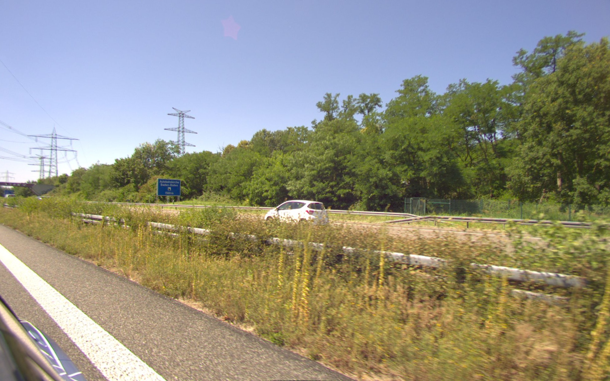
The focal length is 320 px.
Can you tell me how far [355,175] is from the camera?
120ft

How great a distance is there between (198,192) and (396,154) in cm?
4540

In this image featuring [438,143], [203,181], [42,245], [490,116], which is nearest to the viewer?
[42,245]

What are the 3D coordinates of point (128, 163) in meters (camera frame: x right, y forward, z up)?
(-34.51, 63.55, 5.00)

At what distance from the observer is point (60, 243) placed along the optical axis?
29.5 ft

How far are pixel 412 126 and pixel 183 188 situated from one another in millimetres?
45515

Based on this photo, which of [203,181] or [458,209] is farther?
[203,181]

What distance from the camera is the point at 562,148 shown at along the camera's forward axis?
77.6 feet

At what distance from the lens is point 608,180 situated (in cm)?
2307

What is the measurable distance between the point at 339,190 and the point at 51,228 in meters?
28.2

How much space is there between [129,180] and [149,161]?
912 cm

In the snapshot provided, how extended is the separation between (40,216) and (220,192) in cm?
5041

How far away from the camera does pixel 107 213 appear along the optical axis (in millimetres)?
10278

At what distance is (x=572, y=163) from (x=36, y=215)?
35.5 m

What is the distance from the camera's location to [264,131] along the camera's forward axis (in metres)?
76.9

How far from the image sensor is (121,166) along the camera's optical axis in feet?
238

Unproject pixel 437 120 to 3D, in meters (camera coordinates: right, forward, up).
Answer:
(15.17, 34.93, 7.37)

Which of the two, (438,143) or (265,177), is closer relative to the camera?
(438,143)

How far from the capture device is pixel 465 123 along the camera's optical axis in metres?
42.1

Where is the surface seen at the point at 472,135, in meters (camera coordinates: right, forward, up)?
(24.15, 44.46, 7.38)

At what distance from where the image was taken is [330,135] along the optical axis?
41117mm

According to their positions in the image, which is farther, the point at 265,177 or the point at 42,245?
the point at 265,177

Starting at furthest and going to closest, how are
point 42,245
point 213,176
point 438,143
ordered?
point 213,176
point 438,143
point 42,245
